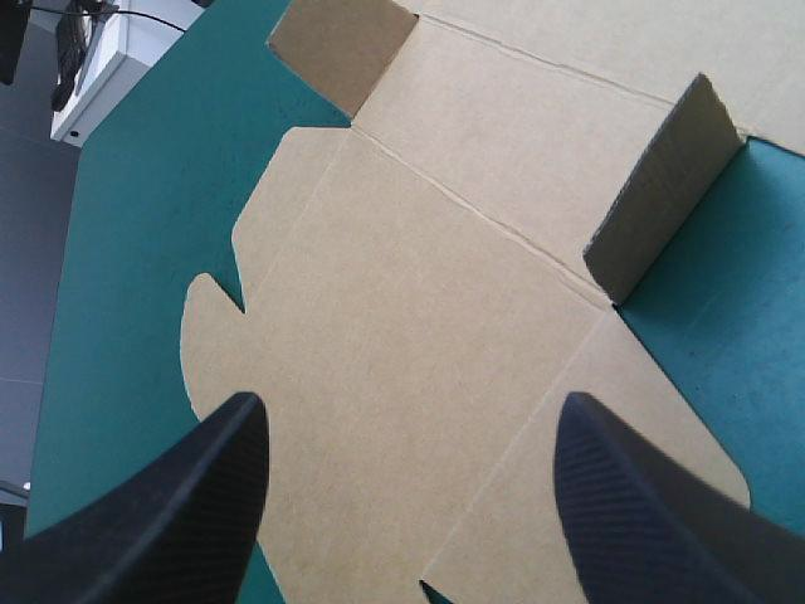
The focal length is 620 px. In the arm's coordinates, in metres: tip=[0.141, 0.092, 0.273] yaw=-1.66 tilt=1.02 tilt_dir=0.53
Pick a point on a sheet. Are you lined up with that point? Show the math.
Sheet: at (415, 316)
Spot straight below the gripper: (729, 499)
Error right in the picture ≈ -0.165 m
Error up in the picture ≈ 0.113 m
Picture right, in the arm's axes = (cos(yaw), sin(yaw)) = (cos(-1.66), sin(-1.66)) = (-0.089, -0.996)
Picture up, in the arm's axes = (-sin(yaw), cos(yaw)) = (0.996, -0.089)
Move = error right × picture right + error up × picture up = -0.165 × (-0.089, -0.996) + 0.113 × (0.996, -0.089) = (0.127, 0.154) m
New position = tip + move = (0.141, 0.092) + (0.127, 0.154) = (0.268, 0.246) m
Distance to move = √(0.127² + 0.154²) = 0.200 m
Lined up (within 0.02 m)? 0.200 ≥ 0.02, so no
